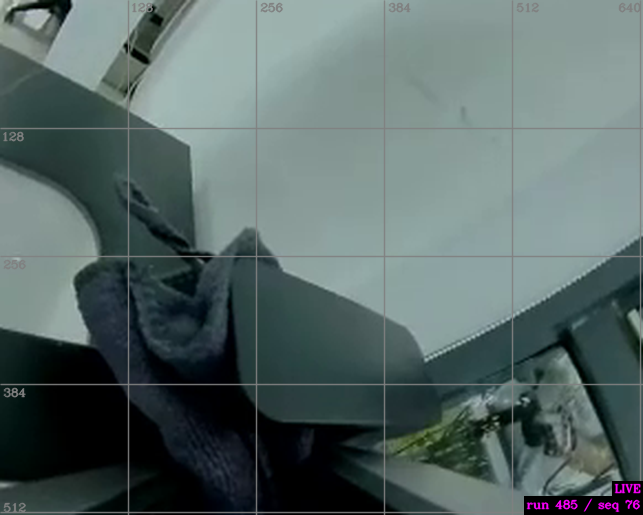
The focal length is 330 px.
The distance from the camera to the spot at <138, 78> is 160.7 centimetres.
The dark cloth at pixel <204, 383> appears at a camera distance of 7.9 centimetres.
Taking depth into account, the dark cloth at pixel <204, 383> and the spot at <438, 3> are 40.8 centimetres apart.
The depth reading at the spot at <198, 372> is 7.8 centimetres.
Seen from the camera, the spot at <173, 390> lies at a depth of 7.7 centimetres.
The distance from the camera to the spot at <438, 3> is 30.5 centimetres.
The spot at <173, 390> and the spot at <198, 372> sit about 0.9 centimetres from each other.
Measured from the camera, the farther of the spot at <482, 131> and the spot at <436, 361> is the spot at <436, 361>.
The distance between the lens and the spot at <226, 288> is 9.0 centimetres.
